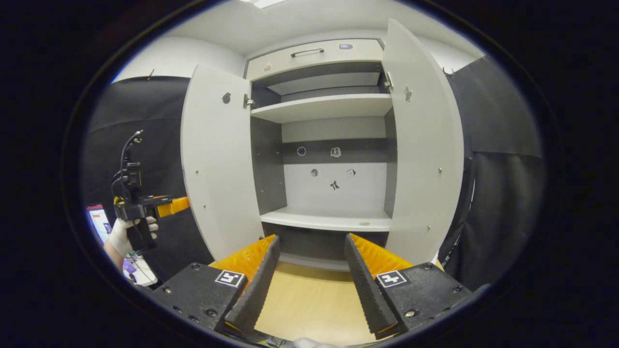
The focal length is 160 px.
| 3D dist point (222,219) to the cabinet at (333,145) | 59 cm |
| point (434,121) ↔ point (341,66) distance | 43 cm |
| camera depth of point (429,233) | 16 cm |
